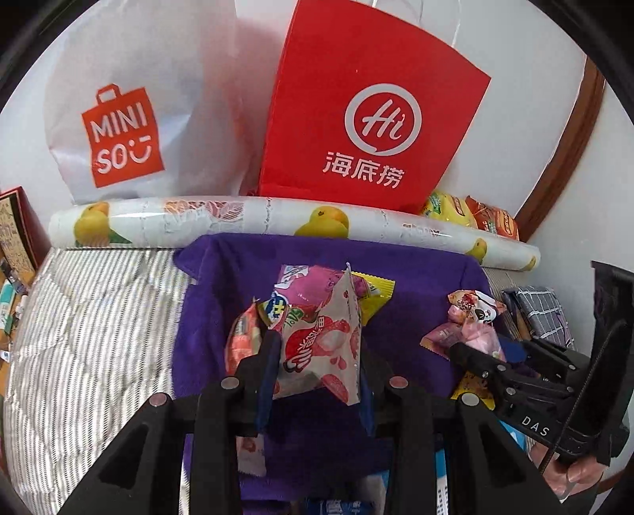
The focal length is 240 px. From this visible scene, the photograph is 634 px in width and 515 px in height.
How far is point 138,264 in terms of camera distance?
8.13 inches

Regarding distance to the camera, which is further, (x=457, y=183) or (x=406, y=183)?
(x=457, y=183)

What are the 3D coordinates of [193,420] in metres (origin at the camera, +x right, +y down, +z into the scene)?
(-0.039, 0.047, 0.062)

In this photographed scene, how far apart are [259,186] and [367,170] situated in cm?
12.5

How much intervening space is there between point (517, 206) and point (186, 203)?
2.473 feet

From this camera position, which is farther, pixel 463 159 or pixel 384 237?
pixel 463 159

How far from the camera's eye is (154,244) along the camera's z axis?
20.8 cm

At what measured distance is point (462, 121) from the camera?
0.659 feet

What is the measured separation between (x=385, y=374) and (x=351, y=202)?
0.795ft

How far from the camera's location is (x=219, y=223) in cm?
20.6

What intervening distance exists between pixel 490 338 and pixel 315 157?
0.805ft

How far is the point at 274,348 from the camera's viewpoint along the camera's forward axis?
10.0cm

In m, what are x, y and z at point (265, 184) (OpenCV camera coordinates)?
(-0.053, -0.102, 0.258)

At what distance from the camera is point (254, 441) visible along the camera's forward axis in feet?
0.356

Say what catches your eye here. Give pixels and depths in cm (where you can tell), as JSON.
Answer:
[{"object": "white-and-red lychee packet", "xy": [321, 349], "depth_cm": 10.2}, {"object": "purple cloth", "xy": [416, 277], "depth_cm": 28.0}, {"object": "striped bed", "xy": [91, 329]}, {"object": "lemon-print roll", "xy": [254, 216], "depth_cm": 21.4}]

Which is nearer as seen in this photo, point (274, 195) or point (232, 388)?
point (232, 388)

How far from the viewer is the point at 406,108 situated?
0.192 metres

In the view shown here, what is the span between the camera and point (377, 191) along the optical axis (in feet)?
0.913
